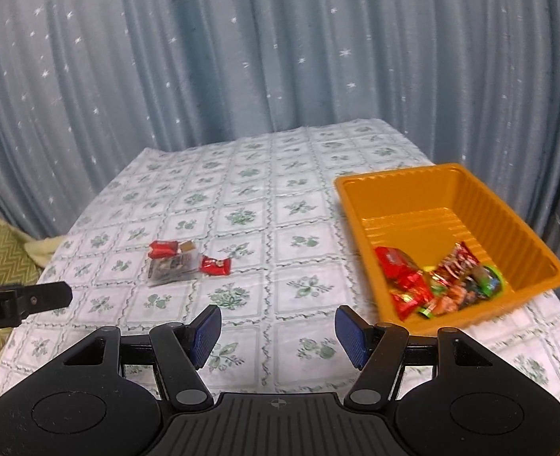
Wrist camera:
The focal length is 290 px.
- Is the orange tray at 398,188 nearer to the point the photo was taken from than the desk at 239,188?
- yes
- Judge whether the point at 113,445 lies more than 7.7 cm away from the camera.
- no
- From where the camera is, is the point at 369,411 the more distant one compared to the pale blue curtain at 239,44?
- no
